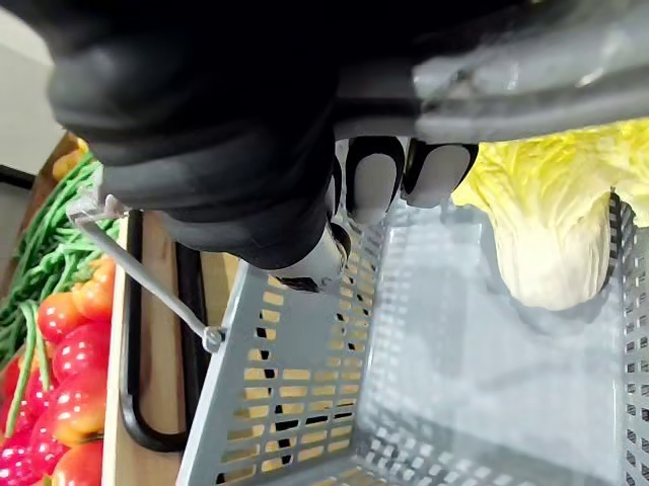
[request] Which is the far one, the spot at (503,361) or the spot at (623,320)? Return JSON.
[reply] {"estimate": "spot at (503,361)"}
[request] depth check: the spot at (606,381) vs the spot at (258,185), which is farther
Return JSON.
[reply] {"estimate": "spot at (606,381)"}
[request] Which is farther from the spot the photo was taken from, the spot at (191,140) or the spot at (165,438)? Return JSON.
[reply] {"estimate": "spot at (165,438)"}
